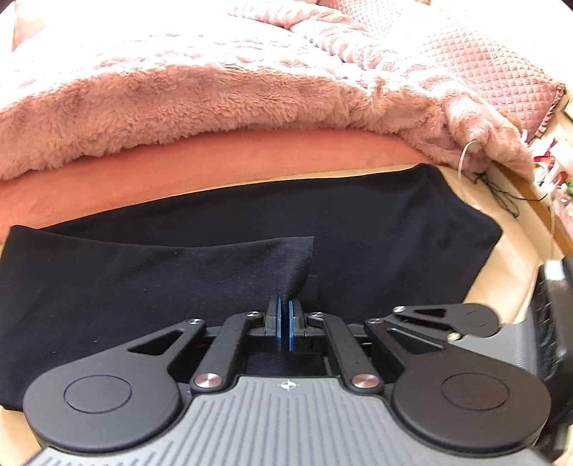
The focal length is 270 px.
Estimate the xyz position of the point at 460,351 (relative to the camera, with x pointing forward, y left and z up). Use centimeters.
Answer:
(6.5, -5.3, -3.5)

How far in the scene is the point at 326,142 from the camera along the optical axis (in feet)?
1.287

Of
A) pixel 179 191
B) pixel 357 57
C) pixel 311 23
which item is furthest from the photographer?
pixel 311 23

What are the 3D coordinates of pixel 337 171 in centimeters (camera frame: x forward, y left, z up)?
(36.2, -7.0, 9.4)

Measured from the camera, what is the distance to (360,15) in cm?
134.1

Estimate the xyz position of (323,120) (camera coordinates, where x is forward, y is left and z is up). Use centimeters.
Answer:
(37.7, -5.4, 18.0)

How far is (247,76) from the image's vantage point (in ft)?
0.934

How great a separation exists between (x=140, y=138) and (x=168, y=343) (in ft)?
0.833

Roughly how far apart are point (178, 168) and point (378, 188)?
0.249 meters

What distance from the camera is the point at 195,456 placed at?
36 mm

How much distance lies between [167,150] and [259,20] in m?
1.246

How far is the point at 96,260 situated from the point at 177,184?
0.410 ft

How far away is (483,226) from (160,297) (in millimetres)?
421

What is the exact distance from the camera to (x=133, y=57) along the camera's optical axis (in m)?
0.236

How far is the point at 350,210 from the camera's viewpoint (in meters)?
0.295

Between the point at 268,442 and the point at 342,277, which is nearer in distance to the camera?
the point at 268,442

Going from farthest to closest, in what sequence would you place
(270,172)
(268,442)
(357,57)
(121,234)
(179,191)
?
1. (357,57)
2. (270,172)
3. (179,191)
4. (121,234)
5. (268,442)

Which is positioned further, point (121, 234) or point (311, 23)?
point (311, 23)

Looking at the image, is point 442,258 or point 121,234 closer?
point 121,234

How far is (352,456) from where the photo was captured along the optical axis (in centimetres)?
3.7

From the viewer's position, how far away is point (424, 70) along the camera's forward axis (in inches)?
18.57

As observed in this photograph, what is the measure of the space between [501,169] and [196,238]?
2.362 feet

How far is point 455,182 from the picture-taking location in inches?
18.16
